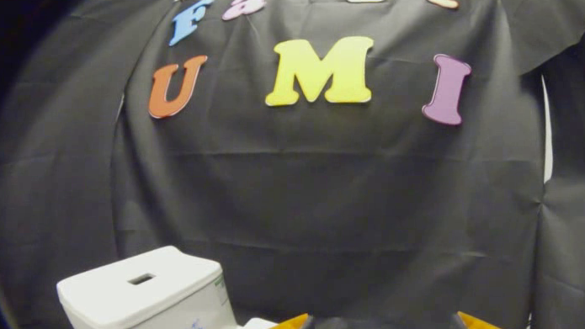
Operator: Find which of pixel (414,109) and pixel (249,201) lies farther from the camera.
Robot: Pixel (249,201).
Operator: the depth at the black cloth wall at (348,226) (mm)?
Robot: 989mm.
Operator: Please report the distance between the lens and pixel (430,182). [mm]
Robot: 905mm.
Operator: How far from the camera would you say pixel (173,126) is (mm)?
Robot: 1191mm.
Operator: Estimate the distance from the camera to pixel (411,98). [mm]
Robot: 908mm.
Operator: How much distance separates the camera from pixel (444,198) (mm)?
Robot: 891mm.
Operator: Pixel (429,45) is how far from the camera (mm)?
Robot: 879mm.
